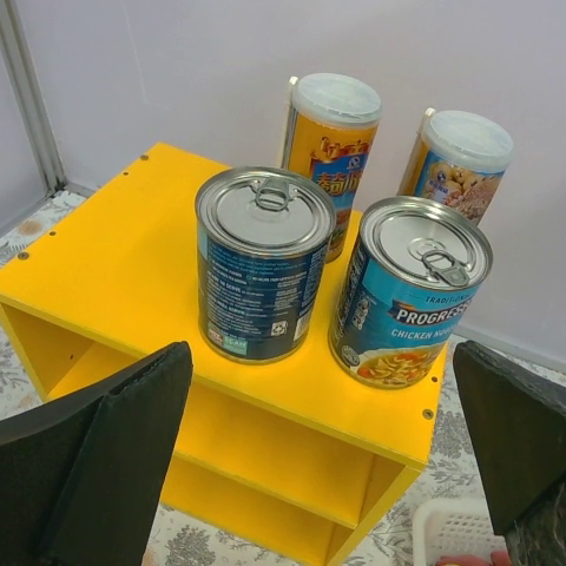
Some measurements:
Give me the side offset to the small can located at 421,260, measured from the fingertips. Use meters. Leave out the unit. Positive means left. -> -0.06
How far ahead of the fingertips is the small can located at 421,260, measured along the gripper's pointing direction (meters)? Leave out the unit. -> 0.11
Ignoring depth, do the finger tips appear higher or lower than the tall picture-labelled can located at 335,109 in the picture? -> lower
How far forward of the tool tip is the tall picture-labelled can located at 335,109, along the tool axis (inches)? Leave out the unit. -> 8
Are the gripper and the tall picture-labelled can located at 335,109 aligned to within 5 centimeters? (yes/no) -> yes
